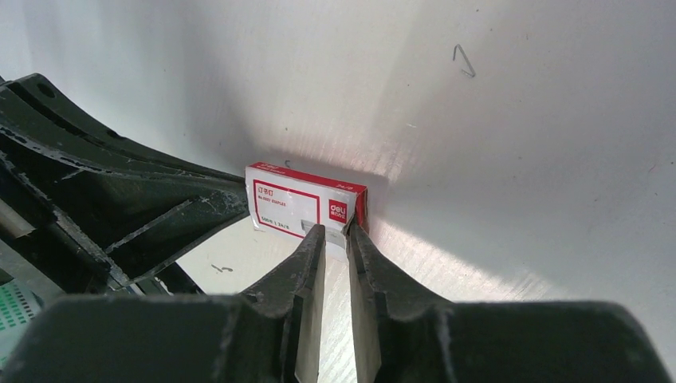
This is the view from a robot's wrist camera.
camera-nearest of the spot at pixel 281,289 and the silvery strip at pixel 333,232:
The spot at pixel 281,289.
the bent loose staple at pixel 465,60 distance from viewpoint:
12.0 cm.
estimated 3D distance, the spot at pixel 518,137 to the spot at pixel 318,183:
8.4 cm.
the spot at pixel 314,38 distance from lens:
15.2 cm.
